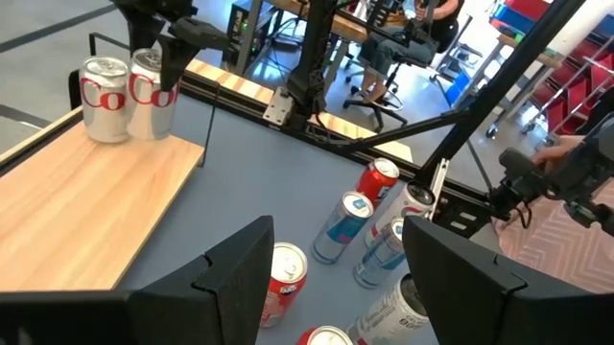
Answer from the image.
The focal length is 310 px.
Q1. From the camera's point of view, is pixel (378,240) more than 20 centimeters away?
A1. Yes

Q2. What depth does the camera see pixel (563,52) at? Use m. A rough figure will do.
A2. Pixel (563,52) sits about 3.45 meters away.

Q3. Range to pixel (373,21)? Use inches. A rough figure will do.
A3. That's 85 inches.

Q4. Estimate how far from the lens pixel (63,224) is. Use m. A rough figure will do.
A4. About 0.39 meters.

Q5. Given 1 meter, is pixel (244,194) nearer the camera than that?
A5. Yes

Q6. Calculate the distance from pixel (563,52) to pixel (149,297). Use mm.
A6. Approximately 4665 millimeters.

